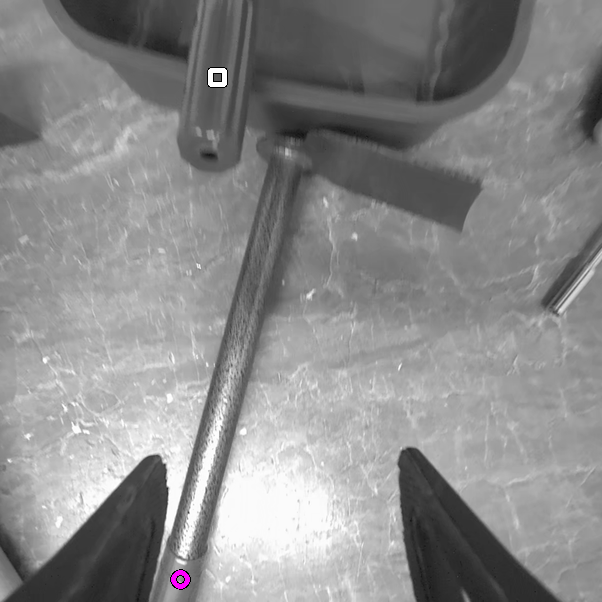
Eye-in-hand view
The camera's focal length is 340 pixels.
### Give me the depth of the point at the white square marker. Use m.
Around 0.130 meters.

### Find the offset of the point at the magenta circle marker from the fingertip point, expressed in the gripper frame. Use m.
0.058 meters left, 0.134 meters down and 0.041 meters forward.

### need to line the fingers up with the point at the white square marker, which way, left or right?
Left.

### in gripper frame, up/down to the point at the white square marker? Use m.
0.099 meters up.

